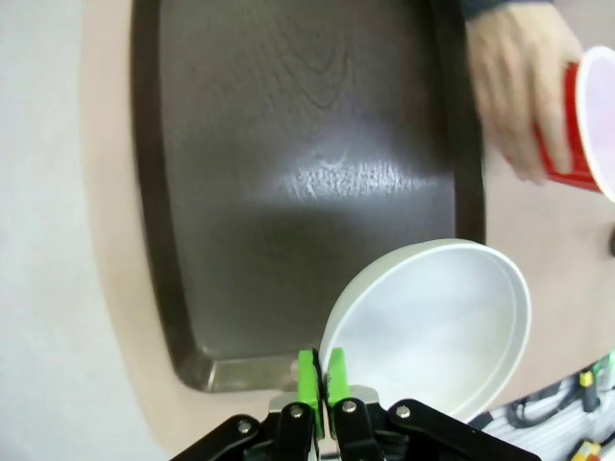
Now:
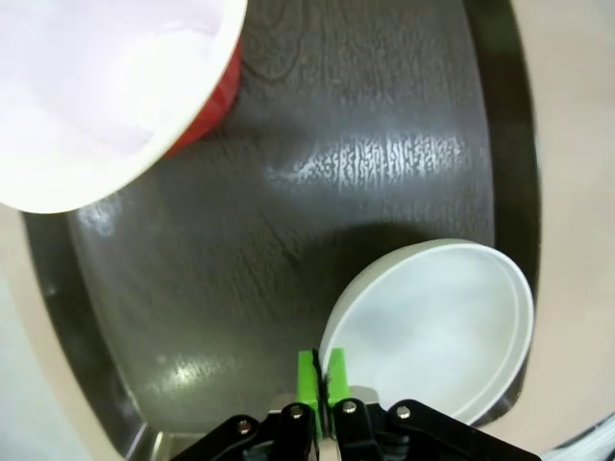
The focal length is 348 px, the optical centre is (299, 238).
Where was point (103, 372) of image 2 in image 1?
[178, 304]
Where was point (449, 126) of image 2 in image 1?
[428, 141]
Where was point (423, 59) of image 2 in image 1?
[413, 98]
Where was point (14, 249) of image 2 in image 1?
[115, 205]
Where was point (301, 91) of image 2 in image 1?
[339, 114]
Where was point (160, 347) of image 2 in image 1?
[229, 282]
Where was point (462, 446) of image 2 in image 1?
on the gripper
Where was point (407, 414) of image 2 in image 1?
on the gripper
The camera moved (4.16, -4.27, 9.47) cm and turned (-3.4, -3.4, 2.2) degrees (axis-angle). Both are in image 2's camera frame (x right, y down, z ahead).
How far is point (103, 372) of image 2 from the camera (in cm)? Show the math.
Match in image 1: (178, 304)
Lens distortion: too large to triangulate
Depth ≈ 18.3 cm
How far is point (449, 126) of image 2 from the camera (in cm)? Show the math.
Match in image 1: (428, 141)
Lens distortion: too large to triangulate
Depth ≈ 17.7 cm
